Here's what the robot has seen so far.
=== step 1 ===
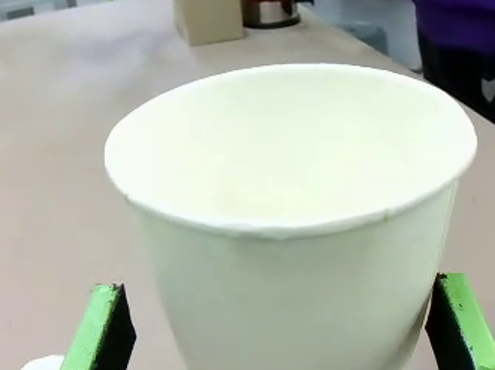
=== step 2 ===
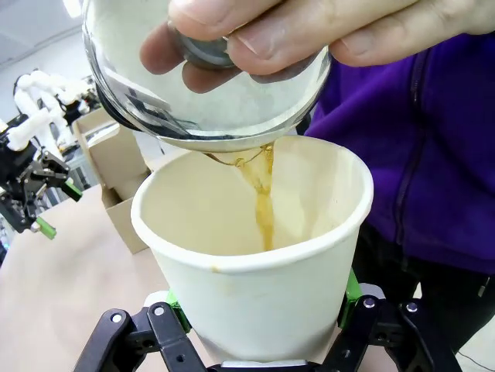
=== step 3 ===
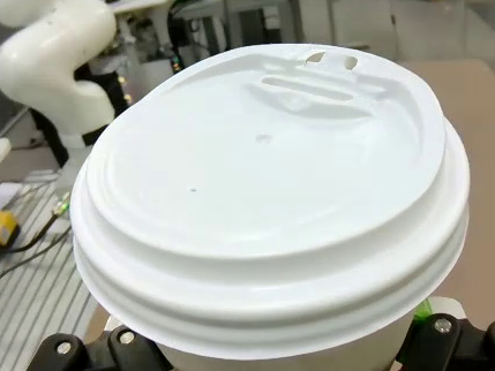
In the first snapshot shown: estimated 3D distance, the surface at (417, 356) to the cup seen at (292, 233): 20.9 cm
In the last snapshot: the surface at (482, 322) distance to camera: 35.1 cm
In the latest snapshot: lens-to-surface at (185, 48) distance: 217.8 cm
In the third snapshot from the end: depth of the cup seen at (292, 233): 9.1 cm
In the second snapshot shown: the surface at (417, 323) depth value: 7.8 cm
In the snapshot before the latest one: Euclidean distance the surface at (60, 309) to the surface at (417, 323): 45.4 cm
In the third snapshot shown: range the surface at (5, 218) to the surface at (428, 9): 382.5 cm
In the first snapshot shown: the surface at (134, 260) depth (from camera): 35.2 cm
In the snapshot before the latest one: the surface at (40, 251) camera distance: 50.1 cm
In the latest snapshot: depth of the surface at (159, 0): 200.1 cm
